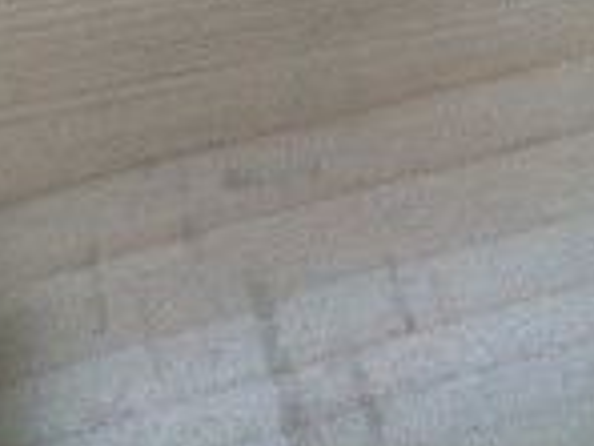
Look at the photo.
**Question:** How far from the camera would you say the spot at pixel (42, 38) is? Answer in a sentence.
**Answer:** From the viewpoint of this photo, the spot at pixel (42, 38) is 13 centimetres away.

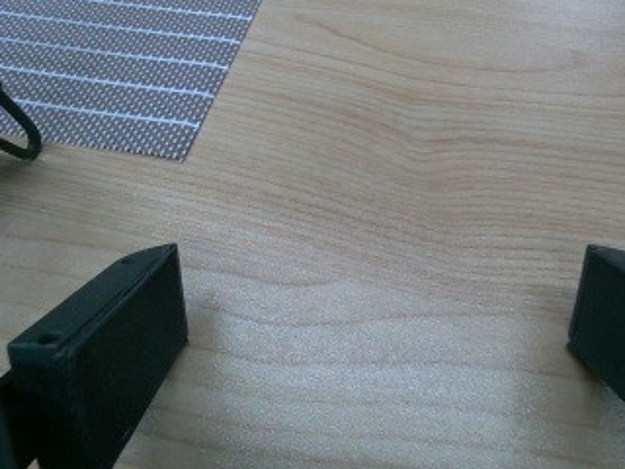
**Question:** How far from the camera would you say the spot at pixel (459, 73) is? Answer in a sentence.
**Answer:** From the viewpoint of this photo, the spot at pixel (459, 73) is 13 centimetres away.

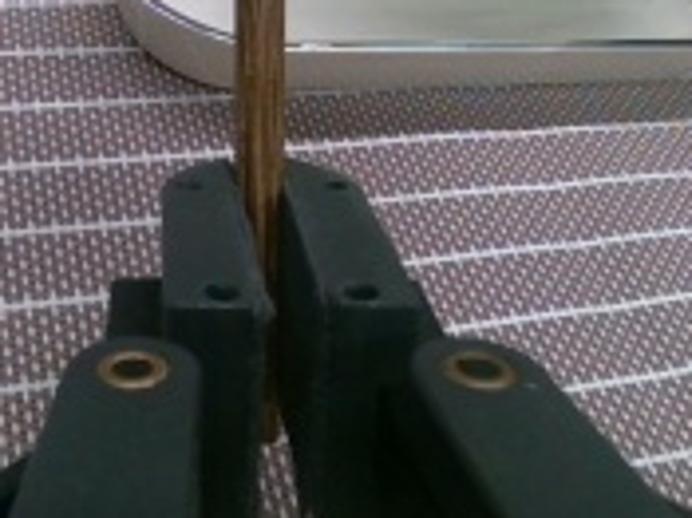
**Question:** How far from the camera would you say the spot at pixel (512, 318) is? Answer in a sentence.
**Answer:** From the viewpoint of this photo, the spot at pixel (512, 318) is 15 centimetres away.

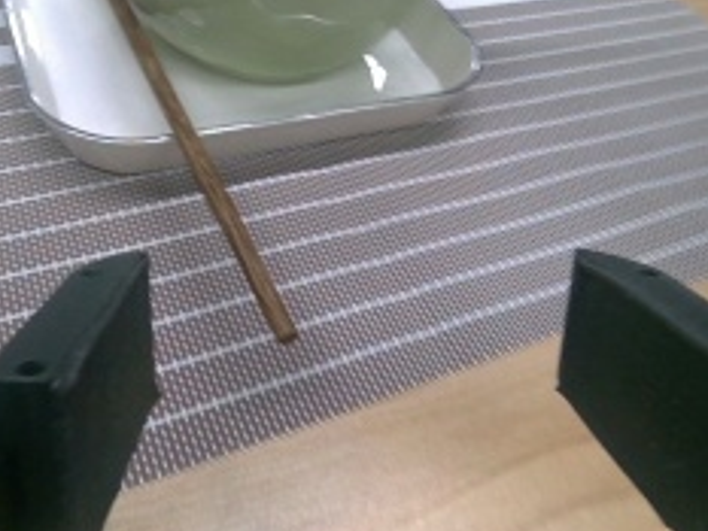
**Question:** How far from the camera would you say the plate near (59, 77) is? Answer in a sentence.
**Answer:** From the viewpoint of this photo, the plate near (59, 77) is 21 centimetres away.

